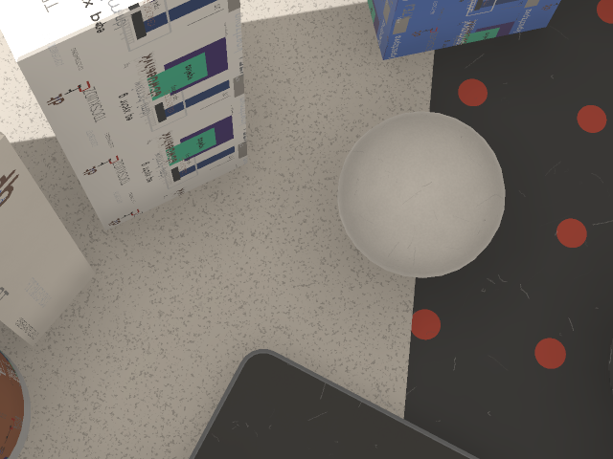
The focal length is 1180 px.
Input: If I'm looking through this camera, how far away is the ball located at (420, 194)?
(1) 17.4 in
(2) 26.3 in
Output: (1) 17.4 in
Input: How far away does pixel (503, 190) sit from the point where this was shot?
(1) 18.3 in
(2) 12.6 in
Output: (1) 18.3 in
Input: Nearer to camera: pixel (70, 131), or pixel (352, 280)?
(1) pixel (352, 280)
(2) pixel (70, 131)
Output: (2) pixel (70, 131)
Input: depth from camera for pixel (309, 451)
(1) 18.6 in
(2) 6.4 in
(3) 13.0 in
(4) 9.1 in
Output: (1) 18.6 in
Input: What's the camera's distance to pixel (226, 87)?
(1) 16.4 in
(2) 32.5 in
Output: (1) 16.4 in
